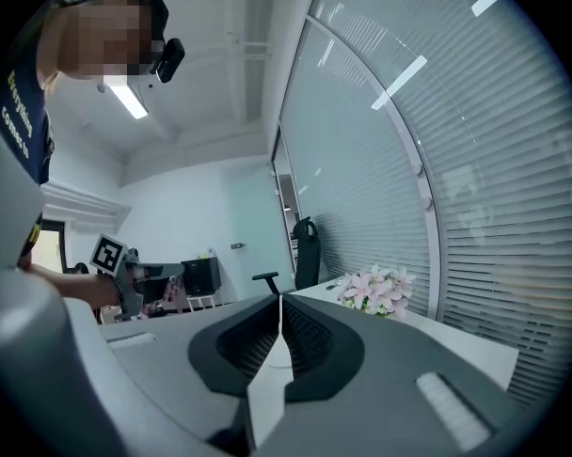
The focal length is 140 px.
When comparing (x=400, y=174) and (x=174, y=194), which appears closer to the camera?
(x=400, y=174)

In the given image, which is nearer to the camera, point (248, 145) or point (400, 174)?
point (400, 174)

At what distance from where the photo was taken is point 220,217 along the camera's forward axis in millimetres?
2133

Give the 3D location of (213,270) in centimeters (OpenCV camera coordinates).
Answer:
(-102.2, 59.2, 182.1)

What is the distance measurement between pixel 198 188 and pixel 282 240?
1651mm

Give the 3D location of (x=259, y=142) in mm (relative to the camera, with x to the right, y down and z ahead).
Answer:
(-507, -1631, 2405)

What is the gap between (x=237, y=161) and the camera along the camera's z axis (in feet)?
7.382

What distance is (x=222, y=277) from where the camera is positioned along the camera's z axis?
2081 millimetres

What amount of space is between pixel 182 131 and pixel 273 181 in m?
2.223

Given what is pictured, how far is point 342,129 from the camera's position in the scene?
568 mm

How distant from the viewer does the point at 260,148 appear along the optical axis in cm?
239.5

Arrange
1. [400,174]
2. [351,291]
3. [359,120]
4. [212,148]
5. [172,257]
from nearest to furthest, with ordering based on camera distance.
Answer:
1. [351,291]
2. [400,174]
3. [359,120]
4. [172,257]
5. [212,148]

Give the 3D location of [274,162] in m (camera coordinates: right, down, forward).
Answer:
(-0.207, -1.170, 2.347)

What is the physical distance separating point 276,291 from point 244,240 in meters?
1.140

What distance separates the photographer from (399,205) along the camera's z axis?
40.6cm

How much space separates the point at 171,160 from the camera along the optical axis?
2.055 m

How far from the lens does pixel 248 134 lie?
2386mm

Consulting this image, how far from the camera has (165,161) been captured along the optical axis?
2027 mm

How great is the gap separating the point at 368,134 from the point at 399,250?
45.7cm

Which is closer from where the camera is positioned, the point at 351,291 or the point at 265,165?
the point at 351,291

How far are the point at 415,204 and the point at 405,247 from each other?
156 mm

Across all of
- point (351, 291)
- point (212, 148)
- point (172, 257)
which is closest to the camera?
point (351, 291)

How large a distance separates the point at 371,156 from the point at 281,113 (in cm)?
135.0
